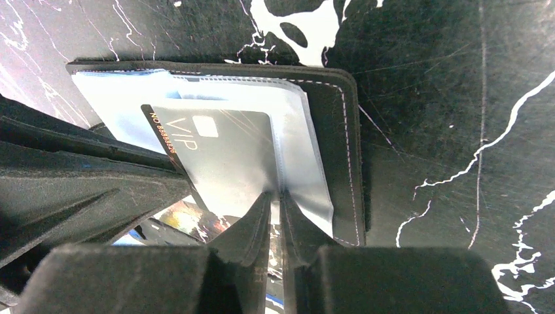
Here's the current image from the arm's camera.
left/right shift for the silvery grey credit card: 2 centimetres to the left
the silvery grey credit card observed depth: 12 centimetres
